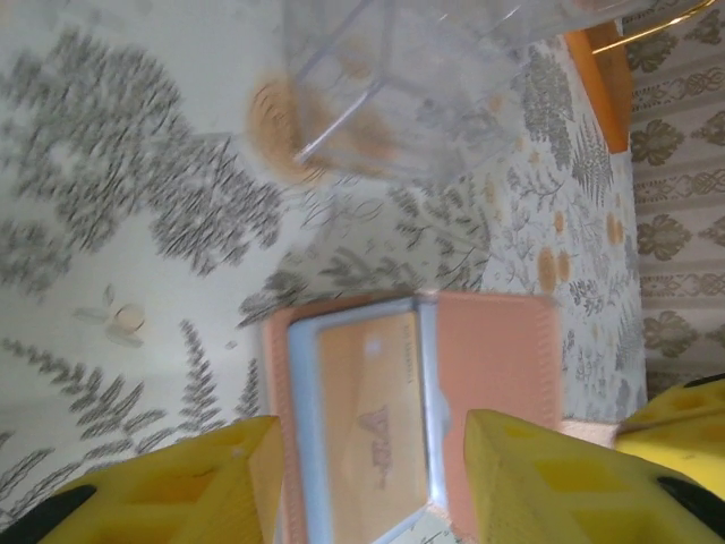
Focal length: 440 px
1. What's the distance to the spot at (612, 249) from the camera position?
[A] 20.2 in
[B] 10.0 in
A
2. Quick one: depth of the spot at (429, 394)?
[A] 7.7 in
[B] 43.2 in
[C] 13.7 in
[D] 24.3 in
A
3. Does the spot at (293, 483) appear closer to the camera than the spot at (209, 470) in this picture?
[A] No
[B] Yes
A
